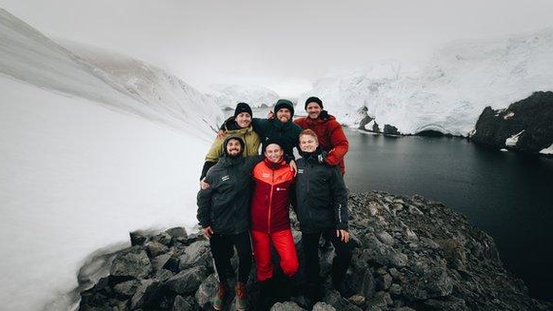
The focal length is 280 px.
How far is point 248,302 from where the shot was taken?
11.7 ft

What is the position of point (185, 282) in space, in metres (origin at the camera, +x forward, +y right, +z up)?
(3.87, -1.30, -1.81)

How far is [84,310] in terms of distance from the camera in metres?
3.40

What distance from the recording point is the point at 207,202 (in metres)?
3.46

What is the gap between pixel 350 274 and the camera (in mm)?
4162

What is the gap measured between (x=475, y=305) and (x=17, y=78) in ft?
41.6

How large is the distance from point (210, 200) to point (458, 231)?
11233 millimetres

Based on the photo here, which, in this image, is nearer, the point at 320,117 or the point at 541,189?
the point at 320,117

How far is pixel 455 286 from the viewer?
4981 millimetres

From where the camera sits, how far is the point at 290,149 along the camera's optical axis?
4.11m

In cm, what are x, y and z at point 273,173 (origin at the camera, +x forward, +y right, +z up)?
(353, -4, -23)

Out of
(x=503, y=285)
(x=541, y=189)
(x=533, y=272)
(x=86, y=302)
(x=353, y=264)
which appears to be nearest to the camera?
(x=86, y=302)

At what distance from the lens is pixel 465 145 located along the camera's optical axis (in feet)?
120

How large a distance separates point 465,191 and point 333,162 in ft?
67.2

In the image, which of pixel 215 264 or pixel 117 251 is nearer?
pixel 215 264

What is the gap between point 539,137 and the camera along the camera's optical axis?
32.5 m

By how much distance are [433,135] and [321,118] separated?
1901 inches

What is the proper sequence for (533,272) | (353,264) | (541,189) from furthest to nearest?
(541,189) > (533,272) > (353,264)

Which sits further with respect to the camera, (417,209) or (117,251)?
(417,209)

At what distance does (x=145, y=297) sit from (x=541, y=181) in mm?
28803

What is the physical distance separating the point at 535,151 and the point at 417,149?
13.0m

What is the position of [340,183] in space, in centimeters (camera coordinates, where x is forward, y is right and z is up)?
(358, 82, -36)

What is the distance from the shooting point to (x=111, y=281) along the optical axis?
3898 millimetres
